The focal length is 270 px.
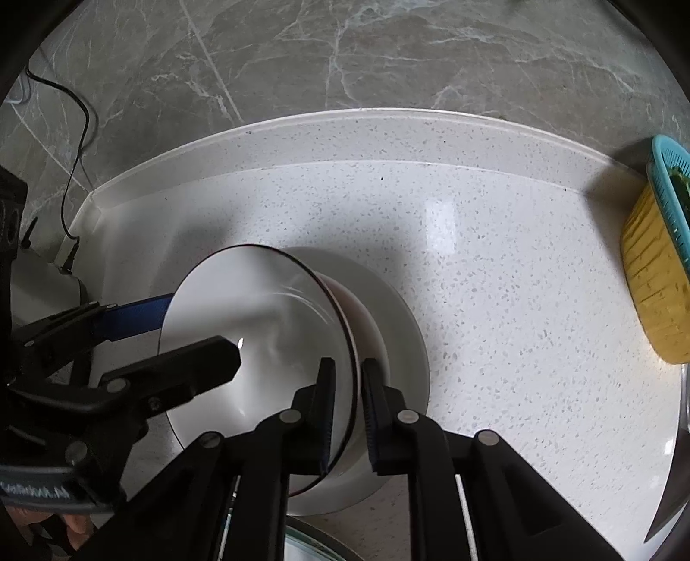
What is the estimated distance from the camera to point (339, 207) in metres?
0.23

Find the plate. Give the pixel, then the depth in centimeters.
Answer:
[406,345], 12.1 centimeters

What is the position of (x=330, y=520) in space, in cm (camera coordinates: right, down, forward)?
(-1.1, 15.6, 13.4)

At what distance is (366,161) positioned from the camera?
0.805 ft

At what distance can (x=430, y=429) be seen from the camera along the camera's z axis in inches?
2.63

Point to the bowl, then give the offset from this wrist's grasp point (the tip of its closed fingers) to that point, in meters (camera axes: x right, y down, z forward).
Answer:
[259,358], offset (-0.056, 0.002, 0.024)

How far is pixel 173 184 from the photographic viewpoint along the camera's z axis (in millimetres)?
296

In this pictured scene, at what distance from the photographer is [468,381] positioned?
0.16m

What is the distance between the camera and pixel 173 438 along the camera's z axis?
0.17m

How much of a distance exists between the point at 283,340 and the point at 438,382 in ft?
0.34

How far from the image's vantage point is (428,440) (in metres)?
0.06

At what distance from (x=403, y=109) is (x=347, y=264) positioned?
16.7 cm

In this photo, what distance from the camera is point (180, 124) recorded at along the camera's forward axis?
20.9 cm

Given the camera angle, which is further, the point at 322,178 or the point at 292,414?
the point at 322,178

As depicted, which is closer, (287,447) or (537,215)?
(287,447)

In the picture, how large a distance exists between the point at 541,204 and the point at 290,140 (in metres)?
0.27

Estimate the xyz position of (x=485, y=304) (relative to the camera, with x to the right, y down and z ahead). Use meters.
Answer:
(0.103, 0.005, 0.174)

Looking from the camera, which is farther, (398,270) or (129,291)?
(129,291)

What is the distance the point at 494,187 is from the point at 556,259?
92mm
